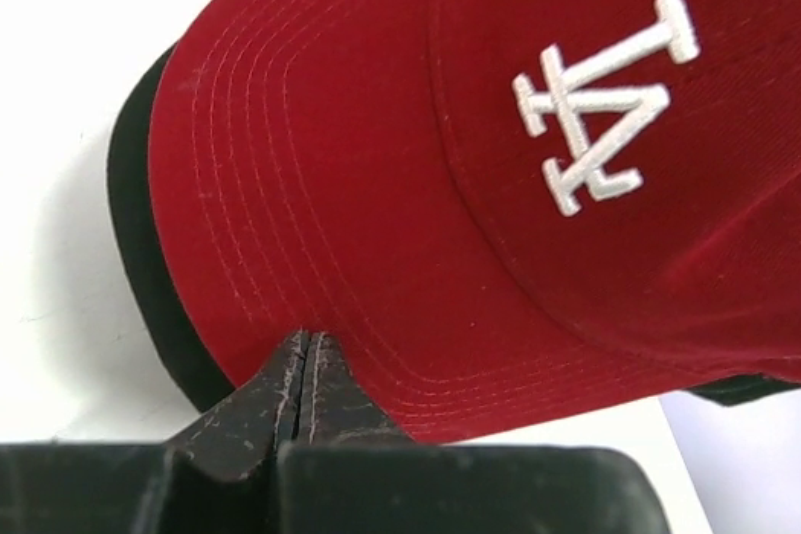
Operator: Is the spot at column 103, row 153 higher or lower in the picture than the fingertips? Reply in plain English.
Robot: The spot at column 103, row 153 is higher in the picture.
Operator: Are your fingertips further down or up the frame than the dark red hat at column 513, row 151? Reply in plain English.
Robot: In the frame, the fingertips appear further down.
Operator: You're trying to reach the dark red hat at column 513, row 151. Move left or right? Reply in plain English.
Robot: With respect to the fingers, the dark red hat at column 513, row 151 is located on the right.
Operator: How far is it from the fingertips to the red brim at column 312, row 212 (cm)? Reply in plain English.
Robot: The distance from the fingertips to the red brim at column 312, row 212 is 3.4 cm.
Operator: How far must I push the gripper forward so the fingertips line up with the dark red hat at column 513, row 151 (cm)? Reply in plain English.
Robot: Depth-wise, along the approach, the dark red hat at column 513, row 151 lies in front of the fingers by 0.9 cm.
